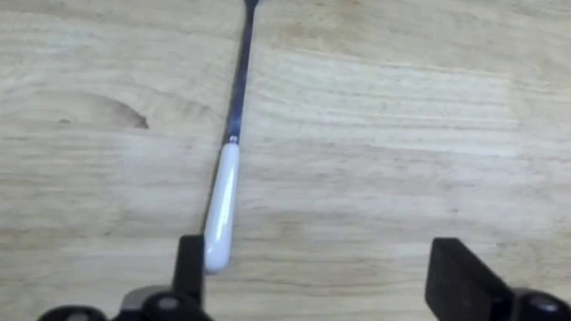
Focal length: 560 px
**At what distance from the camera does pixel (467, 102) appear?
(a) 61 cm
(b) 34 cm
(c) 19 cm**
b

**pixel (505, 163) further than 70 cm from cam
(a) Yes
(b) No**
b

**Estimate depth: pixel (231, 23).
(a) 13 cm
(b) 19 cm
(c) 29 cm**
c

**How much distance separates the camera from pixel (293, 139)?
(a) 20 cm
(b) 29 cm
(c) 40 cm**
b

